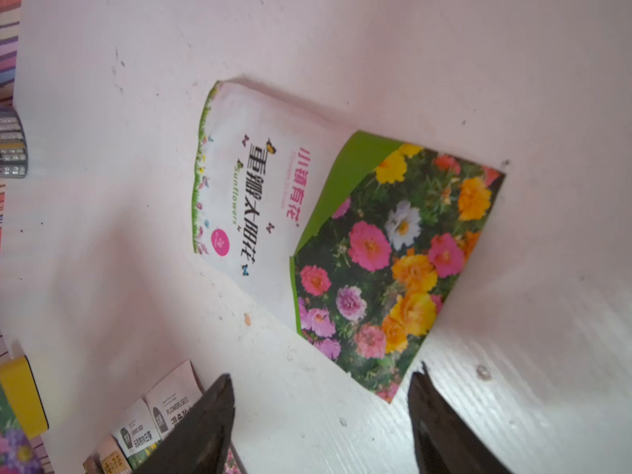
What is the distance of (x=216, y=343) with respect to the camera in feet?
0.648

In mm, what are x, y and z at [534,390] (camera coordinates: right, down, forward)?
(81, 53, 96)

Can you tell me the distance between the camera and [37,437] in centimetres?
63.7

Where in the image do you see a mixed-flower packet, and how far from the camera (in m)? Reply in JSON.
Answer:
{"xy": [347, 246], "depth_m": 0.122}

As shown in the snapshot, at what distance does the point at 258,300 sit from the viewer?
6.51 inches

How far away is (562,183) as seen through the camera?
8.2 cm

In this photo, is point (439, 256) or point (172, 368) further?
point (172, 368)

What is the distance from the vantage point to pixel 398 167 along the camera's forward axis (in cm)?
10.4

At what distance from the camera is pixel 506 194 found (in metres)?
0.090

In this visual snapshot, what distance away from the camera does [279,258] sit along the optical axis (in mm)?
147

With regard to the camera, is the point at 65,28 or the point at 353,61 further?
the point at 65,28

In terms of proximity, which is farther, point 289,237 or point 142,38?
point 142,38

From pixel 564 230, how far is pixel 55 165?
43.9cm

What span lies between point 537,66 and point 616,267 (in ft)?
0.206

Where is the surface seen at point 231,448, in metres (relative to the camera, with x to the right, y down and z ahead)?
(-0.025, 0.060, 0.081)

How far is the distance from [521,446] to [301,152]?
0.477 feet

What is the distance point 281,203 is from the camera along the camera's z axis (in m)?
0.136

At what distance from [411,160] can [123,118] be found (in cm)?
22.8
